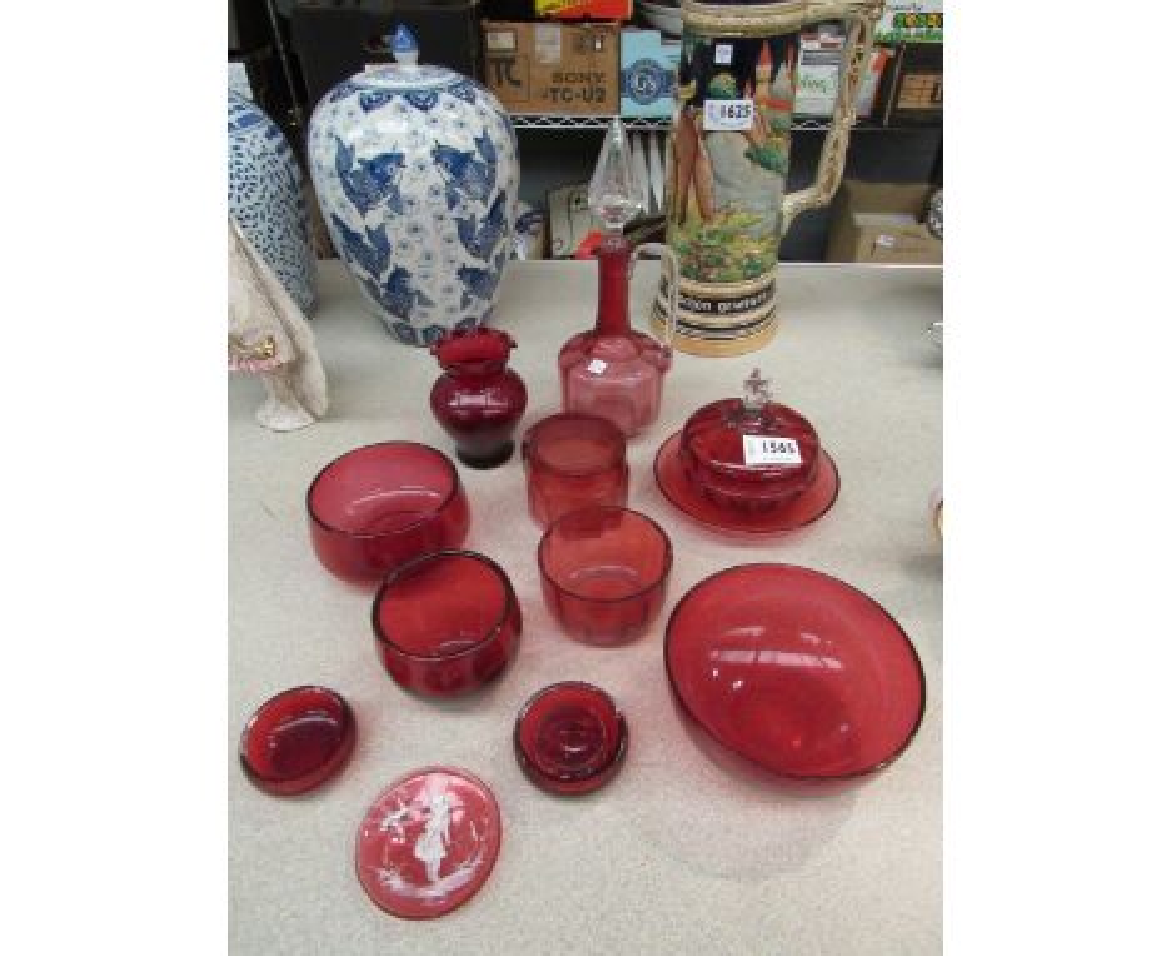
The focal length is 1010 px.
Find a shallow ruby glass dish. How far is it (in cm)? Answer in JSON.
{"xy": [794, 671], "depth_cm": 72.4}
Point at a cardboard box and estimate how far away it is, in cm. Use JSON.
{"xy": [554, 66], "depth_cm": 143.3}
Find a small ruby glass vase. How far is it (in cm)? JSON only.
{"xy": [479, 396], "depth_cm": 87.6}
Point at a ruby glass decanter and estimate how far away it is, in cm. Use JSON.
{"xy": [611, 341], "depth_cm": 93.3}
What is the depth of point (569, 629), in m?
0.748
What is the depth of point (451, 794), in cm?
66.7
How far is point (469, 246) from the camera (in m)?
0.987
